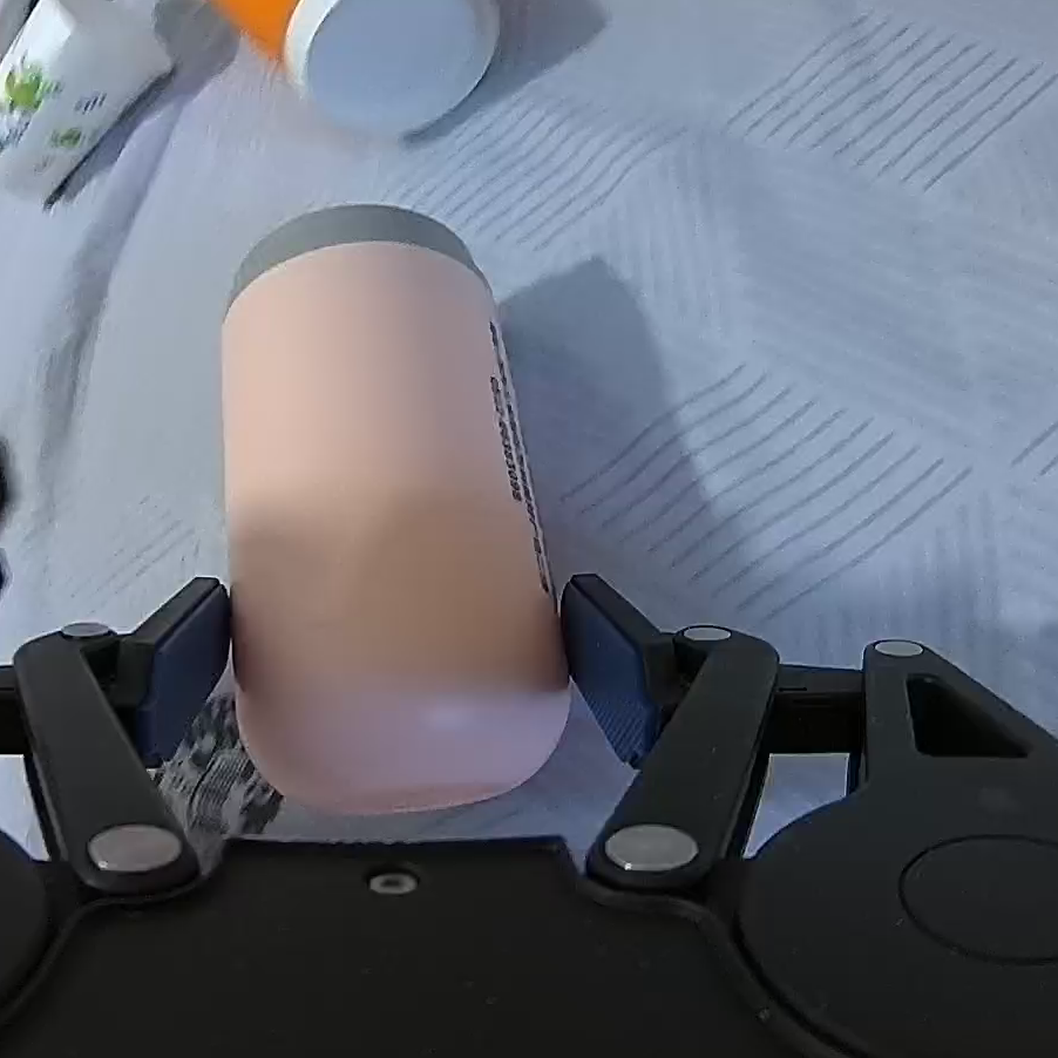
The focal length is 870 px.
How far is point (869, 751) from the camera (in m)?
0.068
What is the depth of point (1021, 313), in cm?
15.4
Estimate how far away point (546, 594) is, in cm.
13.3
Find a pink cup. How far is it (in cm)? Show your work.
Location: (386, 475)
Edge pixels: (228, 535), (528, 487)
Apparent span = sqrt((528 - 228)^2 + (535 - 487)^2) = 304 px
Physical span: about 4.9 cm
Depth = focal length * physical span / apparent span = 870 * 4.9 / 304 = 14.0 cm
